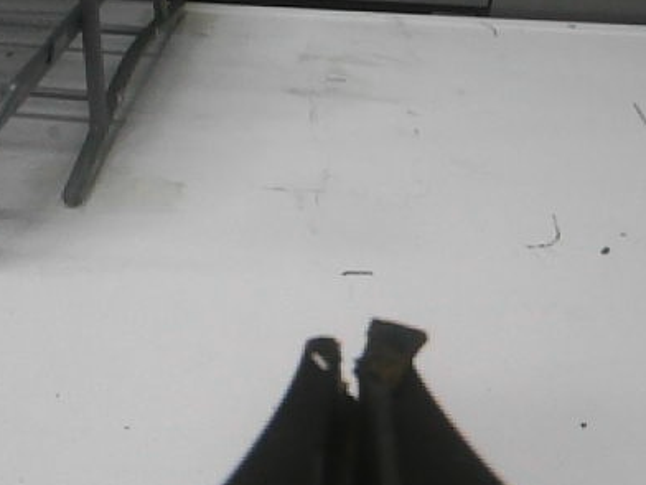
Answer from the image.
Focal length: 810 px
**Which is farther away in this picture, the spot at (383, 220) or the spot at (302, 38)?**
the spot at (302, 38)

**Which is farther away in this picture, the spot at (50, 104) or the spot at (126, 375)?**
the spot at (50, 104)

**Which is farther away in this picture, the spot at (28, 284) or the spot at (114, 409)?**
the spot at (28, 284)

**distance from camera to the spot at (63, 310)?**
36.6 cm

